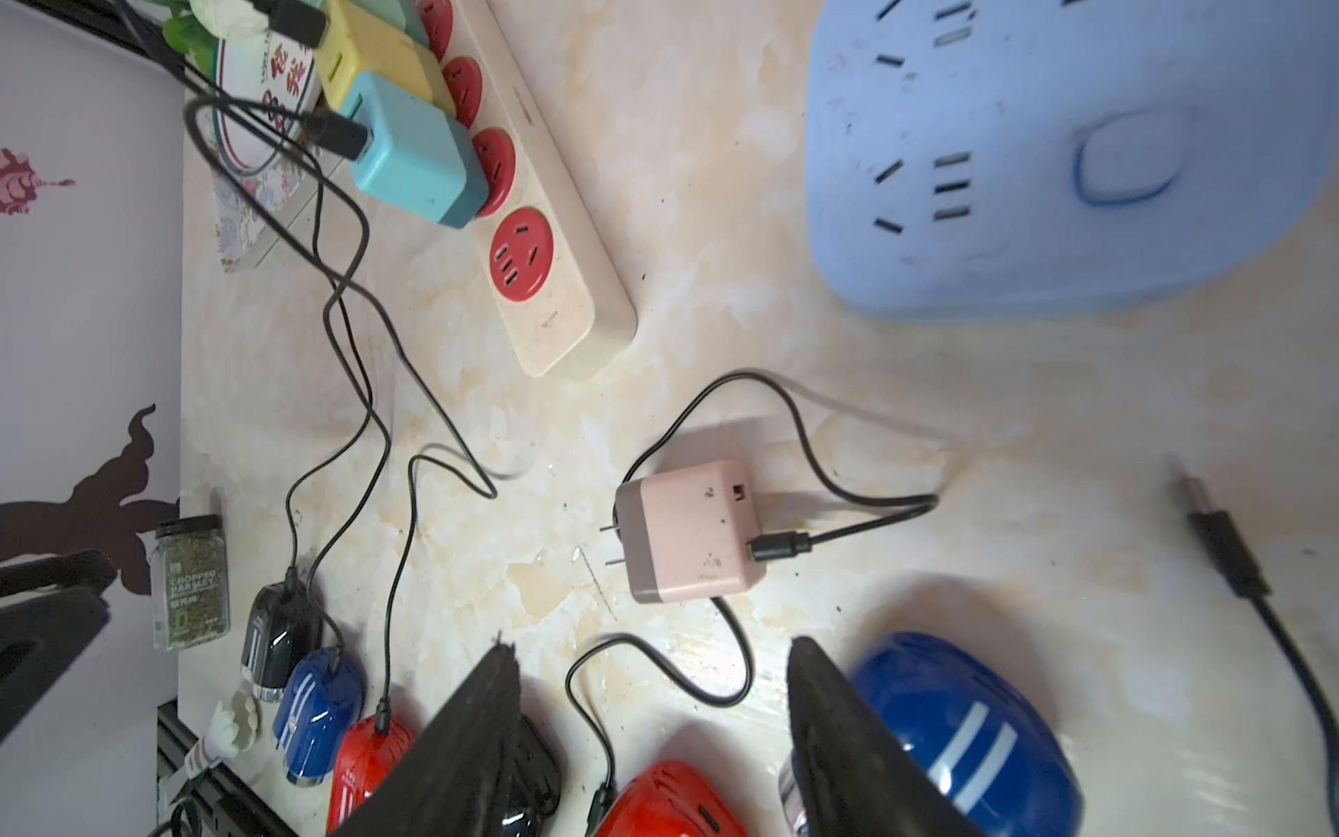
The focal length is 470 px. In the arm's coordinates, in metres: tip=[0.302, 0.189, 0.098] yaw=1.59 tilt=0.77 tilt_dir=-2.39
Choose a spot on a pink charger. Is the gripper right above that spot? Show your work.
Pink charger: pixel (688, 532)
Going straight down, the gripper lands at: (788, 571)
Offset right in the picture ≈ -0.025 m
Offset up in the picture ≈ 0.014 m
Picture right, in the arm's axes = (cos(yaw), sin(yaw)) = (cos(1.59), sin(1.59)) = (-0.019, 1.000)
Picture up, in the arm's axes = (-sin(yaw), cos(yaw)) = (-1.000, -0.019)
Move = offset right × picture right + offset up × picture up = -0.025 × (-0.019, 1.000) + 0.014 × (-1.000, -0.019) = (-0.014, -0.025) m
New position = tip + move = (0.302, 0.189) + (-0.014, -0.025) = (0.288, 0.164) m
Distance to move = √((-0.014)² + (-0.025)²) = 0.029 m
Lined up (within 0.02 m)? 0.029 ≥ 0.02, so no
